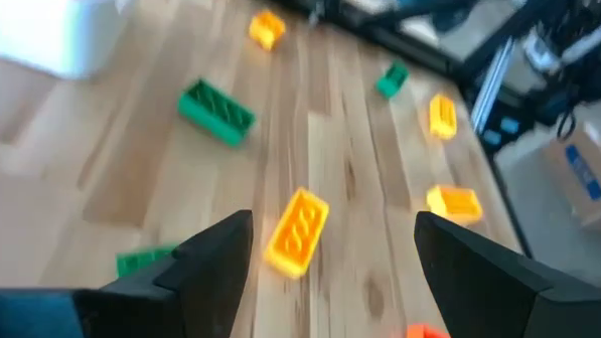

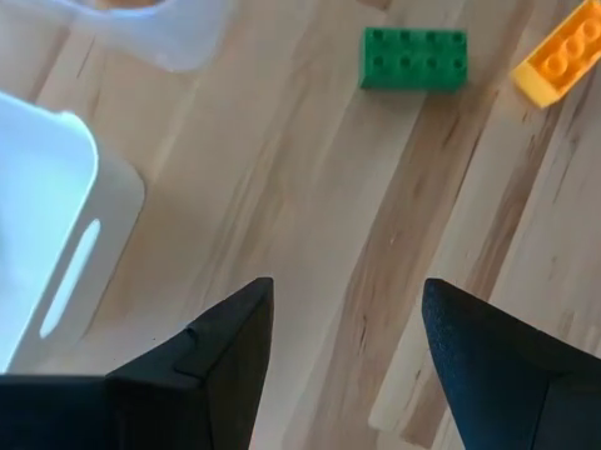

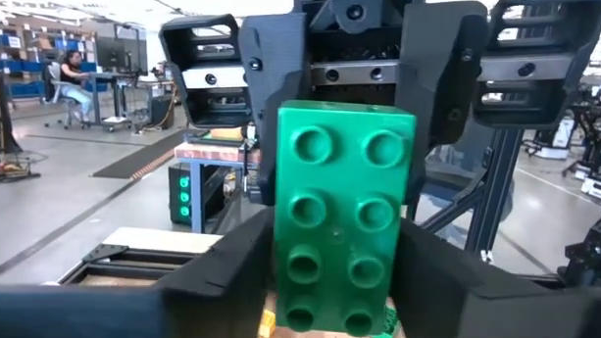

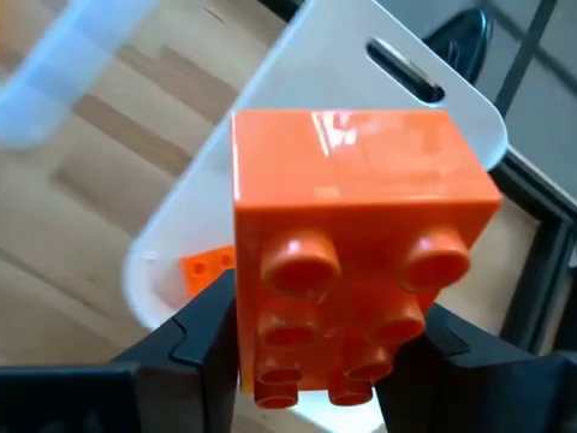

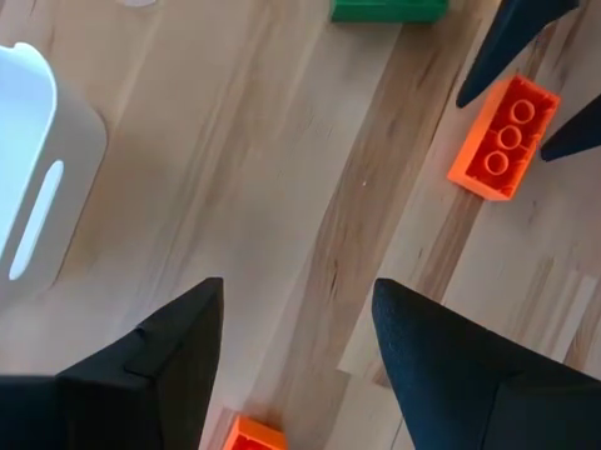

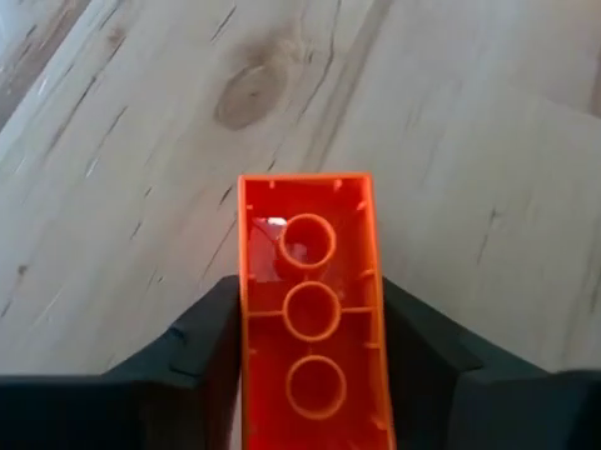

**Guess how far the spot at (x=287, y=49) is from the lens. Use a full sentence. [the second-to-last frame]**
The spot at (x=287, y=49) is at a depth of 10 in.

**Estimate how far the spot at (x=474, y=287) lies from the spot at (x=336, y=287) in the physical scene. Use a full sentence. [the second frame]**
The vector from the spot at (x=336, y=287) to the spot at (x=474, y=287) has a length of 3 in.

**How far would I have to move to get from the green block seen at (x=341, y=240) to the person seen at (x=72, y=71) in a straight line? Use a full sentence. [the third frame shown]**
The actual distance between the green block seen at (x=341, y=240) and the person seen at (x=72, y=71) is close to 227 in.

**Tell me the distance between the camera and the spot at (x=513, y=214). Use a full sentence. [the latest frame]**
The camera sees the spot at (x=513, y=214) at a depth of 5 in.

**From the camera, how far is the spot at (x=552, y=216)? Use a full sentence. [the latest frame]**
From where the picture was taken, the spot at (x=552, y=216) is about 5 in away.

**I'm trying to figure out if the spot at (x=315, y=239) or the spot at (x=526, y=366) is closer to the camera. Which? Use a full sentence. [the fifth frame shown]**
When the spot at (x=315, y=239) and the spot at (x=526, y=366) are compared by distance to the camera, the closer is the spot at (x=526, y=366).

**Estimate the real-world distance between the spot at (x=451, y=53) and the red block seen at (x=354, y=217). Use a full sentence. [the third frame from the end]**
Measured point to point, the spot at (x=451, y=53) and the red block seen at (x=354, y=217) are 12 in apart.

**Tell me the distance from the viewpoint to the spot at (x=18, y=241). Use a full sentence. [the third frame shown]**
From where the picture was taken, the spot at (x=18, y=241) is about 87 in away.

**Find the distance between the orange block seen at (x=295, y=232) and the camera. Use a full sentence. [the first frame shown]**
The picture puts the orange block seen at (x=295, y=232) at a depth of 10 in.

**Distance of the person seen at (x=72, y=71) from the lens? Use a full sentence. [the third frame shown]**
The person seen at (x=72, y=71) sits 181 in from the camera.

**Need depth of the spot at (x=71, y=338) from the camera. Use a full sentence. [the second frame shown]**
The spot at (x=71, y=338) appears at a camera distance of 9 in.

